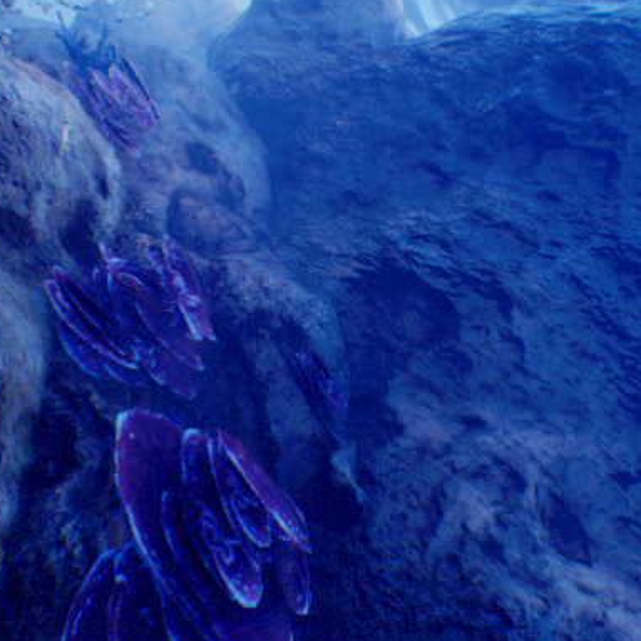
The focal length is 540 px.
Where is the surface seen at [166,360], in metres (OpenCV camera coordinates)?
(-1.50, 0.36, 5.46)

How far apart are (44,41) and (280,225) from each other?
366 cm

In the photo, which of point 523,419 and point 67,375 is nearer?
point 67,375

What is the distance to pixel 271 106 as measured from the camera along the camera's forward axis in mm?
8240

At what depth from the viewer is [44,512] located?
11.4ft

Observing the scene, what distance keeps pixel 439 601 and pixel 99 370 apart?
3.08 m

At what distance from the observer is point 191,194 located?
22.1ft

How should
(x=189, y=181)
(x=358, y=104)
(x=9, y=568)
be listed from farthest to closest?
(x=358, y=104), (x=189, y=181), (x=9, y=568)

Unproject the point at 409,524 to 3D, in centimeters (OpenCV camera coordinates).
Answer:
(72, 159, 444)

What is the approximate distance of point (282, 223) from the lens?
7.40m

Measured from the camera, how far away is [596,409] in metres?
5.38

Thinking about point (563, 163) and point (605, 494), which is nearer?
point (605, 494)

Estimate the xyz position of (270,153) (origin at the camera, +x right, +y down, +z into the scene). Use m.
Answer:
(-0.79, -2.70, 8.34)

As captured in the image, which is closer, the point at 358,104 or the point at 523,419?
the point at 523,419

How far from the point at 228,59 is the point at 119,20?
469 centimetres

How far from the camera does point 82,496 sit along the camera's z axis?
12.3ft

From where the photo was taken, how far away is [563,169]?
20.4ft

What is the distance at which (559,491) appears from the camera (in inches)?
191

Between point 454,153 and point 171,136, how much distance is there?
3.76m

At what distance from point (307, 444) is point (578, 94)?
17.3ft

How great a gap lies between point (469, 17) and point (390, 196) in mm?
3223

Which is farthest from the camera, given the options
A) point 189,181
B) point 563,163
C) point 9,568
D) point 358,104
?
point 358,104

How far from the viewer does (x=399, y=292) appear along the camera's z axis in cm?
594
